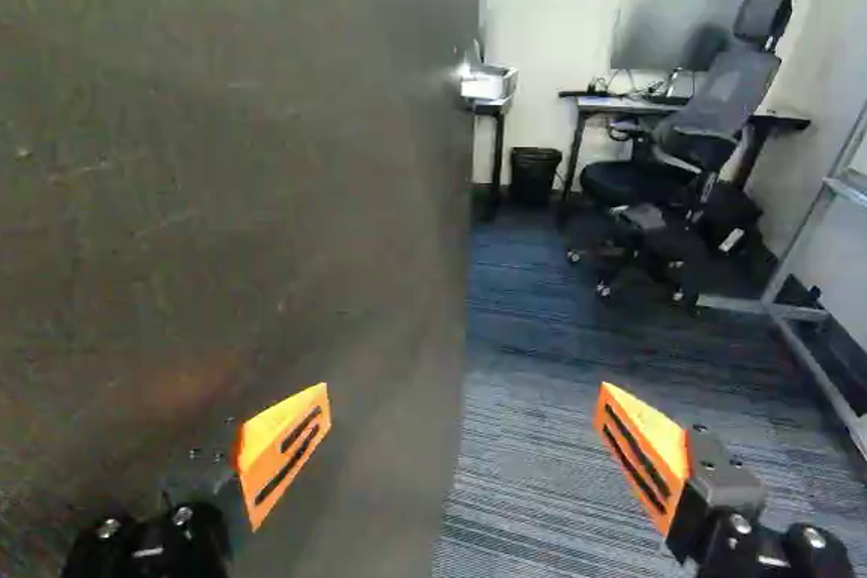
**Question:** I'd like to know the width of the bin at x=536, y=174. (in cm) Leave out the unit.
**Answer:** 32

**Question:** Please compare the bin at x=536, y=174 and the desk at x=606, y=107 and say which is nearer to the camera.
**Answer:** desk

